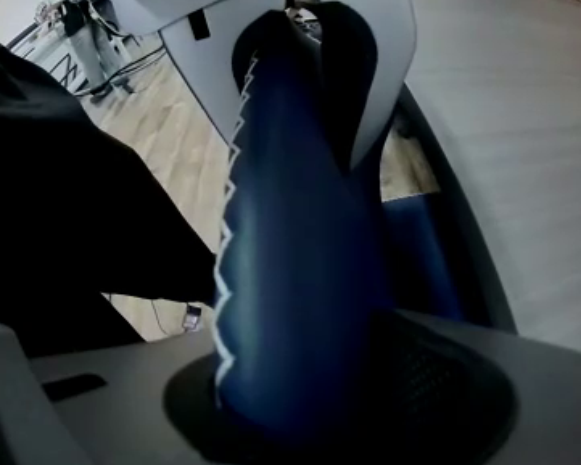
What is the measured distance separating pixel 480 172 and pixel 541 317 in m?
0.085

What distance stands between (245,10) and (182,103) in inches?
70.41

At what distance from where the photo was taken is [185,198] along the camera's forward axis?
1123mm

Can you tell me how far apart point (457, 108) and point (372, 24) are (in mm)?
108

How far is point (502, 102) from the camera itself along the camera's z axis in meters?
0.124

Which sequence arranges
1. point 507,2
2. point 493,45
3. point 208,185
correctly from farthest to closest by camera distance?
point 208,185 → point 507,2 → point 493,45

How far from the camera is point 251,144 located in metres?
0.085

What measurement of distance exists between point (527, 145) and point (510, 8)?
1.217ft

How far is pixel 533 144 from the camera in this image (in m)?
0.105

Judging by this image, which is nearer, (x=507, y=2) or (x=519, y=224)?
(x=519, y=224)

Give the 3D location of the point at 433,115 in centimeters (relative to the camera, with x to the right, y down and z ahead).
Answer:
(9.6, -7.9, 13.3)

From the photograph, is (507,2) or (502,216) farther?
(507,2)

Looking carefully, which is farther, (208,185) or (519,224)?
(208,185)

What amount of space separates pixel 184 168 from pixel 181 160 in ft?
0.235

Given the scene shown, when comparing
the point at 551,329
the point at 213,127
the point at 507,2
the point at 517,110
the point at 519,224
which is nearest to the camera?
the point at 551,329

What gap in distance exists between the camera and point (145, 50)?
87.67 inches

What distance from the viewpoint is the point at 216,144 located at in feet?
4.078

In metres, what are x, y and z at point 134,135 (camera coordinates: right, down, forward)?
(-1.059, -0.589, 1.444)

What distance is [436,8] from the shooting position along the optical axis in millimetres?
207

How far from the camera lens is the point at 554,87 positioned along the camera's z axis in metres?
0.115

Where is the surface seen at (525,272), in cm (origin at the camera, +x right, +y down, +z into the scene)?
(11.0, 2.5, 8.4)

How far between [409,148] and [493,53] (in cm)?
89.1

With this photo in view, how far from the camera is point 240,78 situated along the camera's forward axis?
88 millimetres
